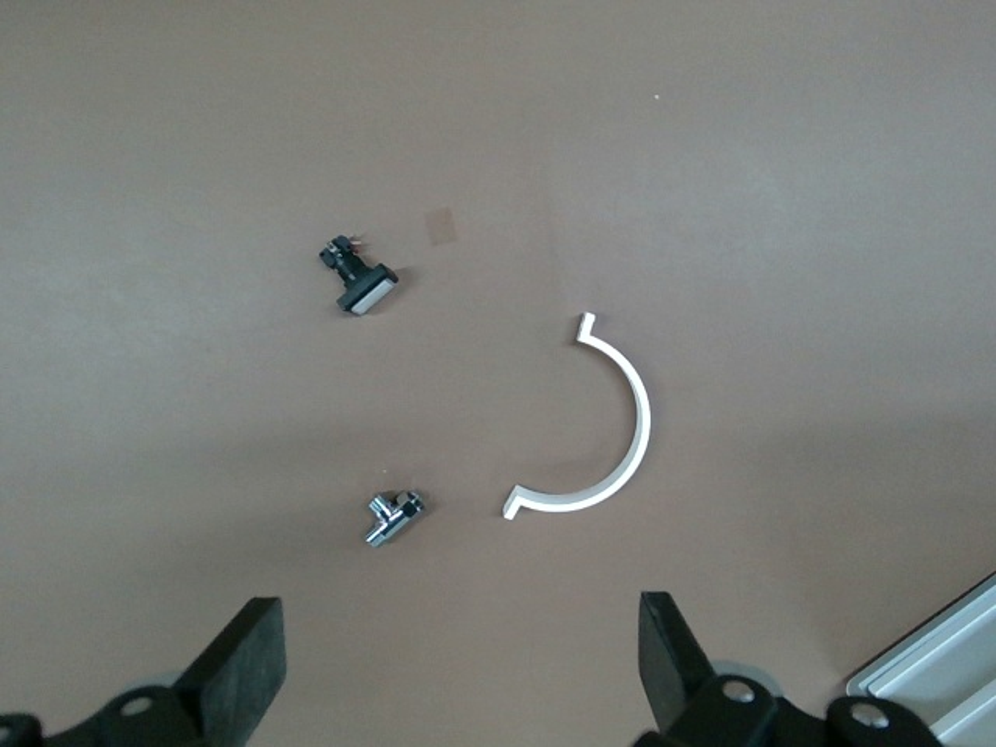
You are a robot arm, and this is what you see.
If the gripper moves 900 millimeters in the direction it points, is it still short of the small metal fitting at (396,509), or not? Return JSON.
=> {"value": false}
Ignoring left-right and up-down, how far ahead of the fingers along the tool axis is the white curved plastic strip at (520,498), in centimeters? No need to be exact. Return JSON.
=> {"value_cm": 37}
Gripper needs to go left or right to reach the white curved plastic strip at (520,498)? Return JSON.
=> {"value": "right"}
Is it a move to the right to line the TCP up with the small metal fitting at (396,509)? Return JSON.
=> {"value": false}
